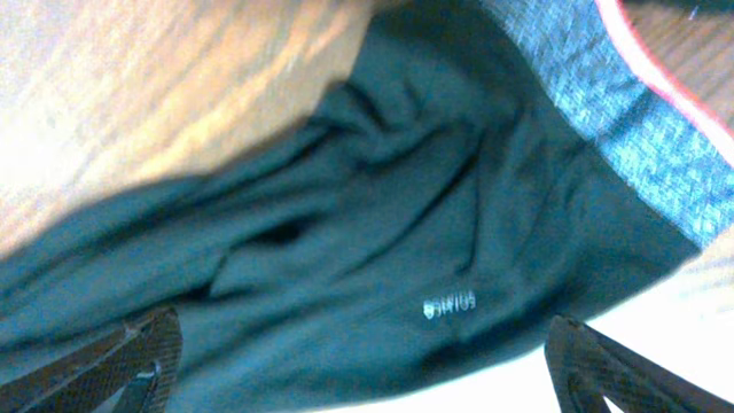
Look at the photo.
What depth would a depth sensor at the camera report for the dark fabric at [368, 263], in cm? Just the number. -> 25.6
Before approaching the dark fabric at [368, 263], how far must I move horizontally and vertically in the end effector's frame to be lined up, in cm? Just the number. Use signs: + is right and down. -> [+0.3, +7.2]
